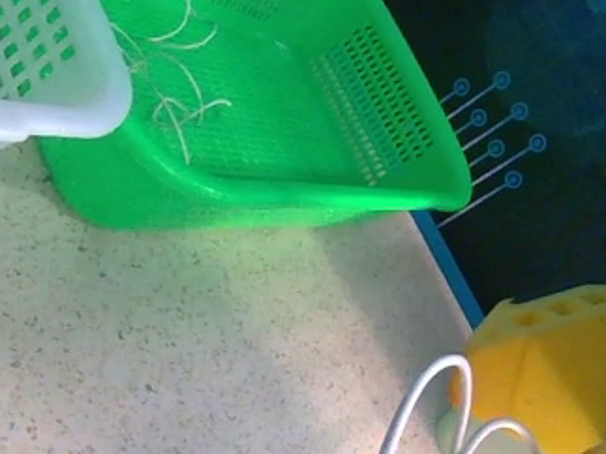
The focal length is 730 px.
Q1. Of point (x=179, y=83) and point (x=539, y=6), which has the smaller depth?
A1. point (x=179, y=83)

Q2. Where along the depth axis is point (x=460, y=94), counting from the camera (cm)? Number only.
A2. 75.1

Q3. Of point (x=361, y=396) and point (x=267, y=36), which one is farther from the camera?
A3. point (x=267, y=36)

